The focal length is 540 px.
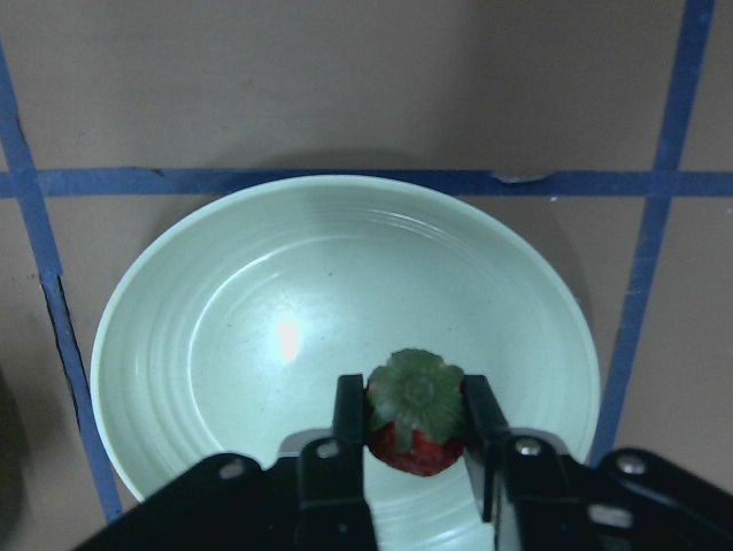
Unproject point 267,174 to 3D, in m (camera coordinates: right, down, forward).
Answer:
(-0.038, -0.038, 0.204)

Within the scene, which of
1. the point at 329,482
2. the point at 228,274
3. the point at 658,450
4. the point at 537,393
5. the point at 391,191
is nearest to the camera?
the point at 329,482

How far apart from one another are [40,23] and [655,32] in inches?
8.38

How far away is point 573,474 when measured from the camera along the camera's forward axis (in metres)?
0.102

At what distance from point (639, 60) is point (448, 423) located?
147mm

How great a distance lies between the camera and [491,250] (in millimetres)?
197

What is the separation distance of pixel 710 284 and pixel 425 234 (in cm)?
12.5

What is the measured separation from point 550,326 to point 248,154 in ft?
0.442

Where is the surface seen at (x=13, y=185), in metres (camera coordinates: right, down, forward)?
(-0.136, -0.035, 0.208)

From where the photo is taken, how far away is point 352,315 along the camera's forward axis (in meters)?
0.222

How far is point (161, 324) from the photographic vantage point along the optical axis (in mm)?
214

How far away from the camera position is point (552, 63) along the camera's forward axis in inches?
7.42

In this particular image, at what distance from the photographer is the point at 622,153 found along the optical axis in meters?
0.200

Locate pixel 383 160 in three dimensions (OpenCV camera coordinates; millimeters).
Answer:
(6, -43, 202)

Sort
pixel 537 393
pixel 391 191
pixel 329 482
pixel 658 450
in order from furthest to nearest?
pixel 658 450, pixel 537 393, pixel 391 191, pixel 329 482

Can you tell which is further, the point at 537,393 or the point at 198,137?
the point at 537,393

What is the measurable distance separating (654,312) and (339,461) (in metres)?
0.176

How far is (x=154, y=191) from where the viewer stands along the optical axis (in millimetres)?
208

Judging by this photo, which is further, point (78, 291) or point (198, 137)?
point (78, 291)

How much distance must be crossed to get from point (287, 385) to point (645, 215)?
0.536 feet

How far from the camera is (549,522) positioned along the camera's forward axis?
0.080m

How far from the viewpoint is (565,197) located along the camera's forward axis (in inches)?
8.15

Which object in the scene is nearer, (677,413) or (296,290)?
(296,290)
